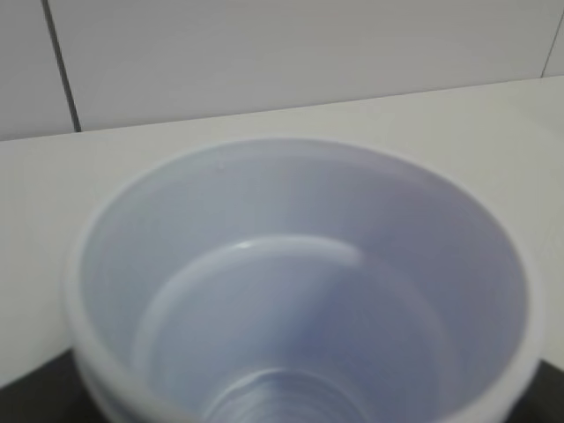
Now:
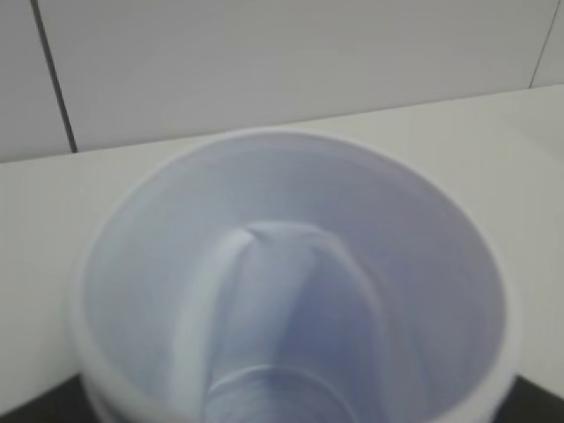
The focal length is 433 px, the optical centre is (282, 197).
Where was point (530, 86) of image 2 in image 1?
[541, 76]
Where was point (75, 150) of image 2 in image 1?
[78, 129]
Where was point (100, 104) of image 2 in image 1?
[103, 82]
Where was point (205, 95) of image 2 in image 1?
[211, 76]
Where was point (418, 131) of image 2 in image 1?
[426, 117]
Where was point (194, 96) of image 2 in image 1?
[199, 76]
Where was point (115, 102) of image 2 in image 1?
[119, 81]
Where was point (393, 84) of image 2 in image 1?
[402, 70]
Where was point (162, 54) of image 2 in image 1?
[167, 31]
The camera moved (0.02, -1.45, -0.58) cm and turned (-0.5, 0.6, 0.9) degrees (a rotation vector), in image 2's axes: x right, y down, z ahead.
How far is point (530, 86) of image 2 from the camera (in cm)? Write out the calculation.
Same point in image 1: (541, 76)
Lens distortion: small
Corrected for the turn = (541, 76) rotated by (0.5, -0.6, -0.9) degrees = (534, 69)
Shift in y = 69 − 86 = -17 px
Pixels from centre = 69 − 197 = -128 px
Depth = (focal length × move down − pixels from centre × move ahead) / shift = (433 × (-1.45) − (-128) × (-0.58)) / (-17) = (-627.85 − 74.24) / (-17) = -702.09 / (-17) = 41.3 cm
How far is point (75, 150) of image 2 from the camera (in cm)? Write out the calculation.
Same point in image 1: (78, 129)
Lens distortion: small
Corrected for the turn = (78, 129) rotated by (0.5, -0.6, -0.9) degrees = (71, 128)
Shift in y = 128 − 150 = -22 px
Pixels from centre = 128 − 197 = -69 px
Depth = (focal length × move down − pixels from centre × move ahead) / shift = (433 × (-1.45) − (-69) × (-0.58)) / (-22) = (-627.85 − 40.02) / (-22) = -667.87 / (-22) = 30.4 cm
